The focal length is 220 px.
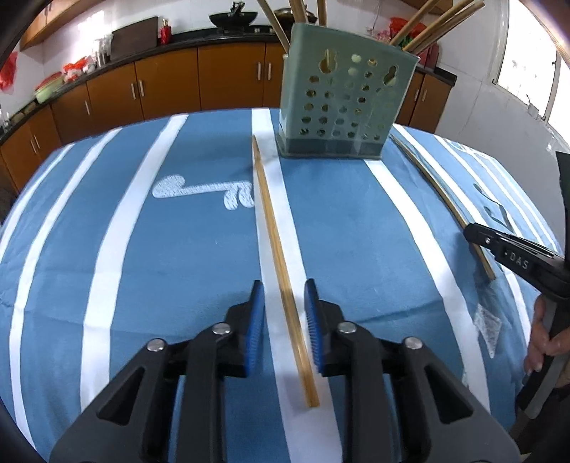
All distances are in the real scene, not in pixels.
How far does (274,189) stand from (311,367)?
5.74 inches

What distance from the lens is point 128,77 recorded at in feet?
2.57

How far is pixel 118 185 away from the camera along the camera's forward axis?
0.18 meters

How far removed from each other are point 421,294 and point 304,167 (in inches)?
6.39

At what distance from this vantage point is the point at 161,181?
191 mm

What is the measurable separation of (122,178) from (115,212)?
56mm

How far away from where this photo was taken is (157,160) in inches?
8.40

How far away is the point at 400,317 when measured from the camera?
0.409 feet

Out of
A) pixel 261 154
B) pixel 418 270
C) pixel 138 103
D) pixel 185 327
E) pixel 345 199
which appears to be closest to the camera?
pixel 185 327

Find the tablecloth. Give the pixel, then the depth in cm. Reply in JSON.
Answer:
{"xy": [160, 249], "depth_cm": 14.2}

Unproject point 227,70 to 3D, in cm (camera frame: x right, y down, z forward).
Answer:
(-32.2, -91.3, 97.2)

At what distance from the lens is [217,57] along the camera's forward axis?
892 millimetres

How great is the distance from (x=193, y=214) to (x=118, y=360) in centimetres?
12.5

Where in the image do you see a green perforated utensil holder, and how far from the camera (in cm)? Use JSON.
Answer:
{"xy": [346, 103], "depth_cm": 18.8}

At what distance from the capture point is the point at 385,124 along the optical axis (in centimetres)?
21.3

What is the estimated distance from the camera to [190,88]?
997 mm

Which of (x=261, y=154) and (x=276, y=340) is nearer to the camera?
(x=276, y=340)

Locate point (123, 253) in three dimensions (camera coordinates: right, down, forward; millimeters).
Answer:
(-124, 17, 135)

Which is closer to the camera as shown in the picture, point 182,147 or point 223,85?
point 182,147
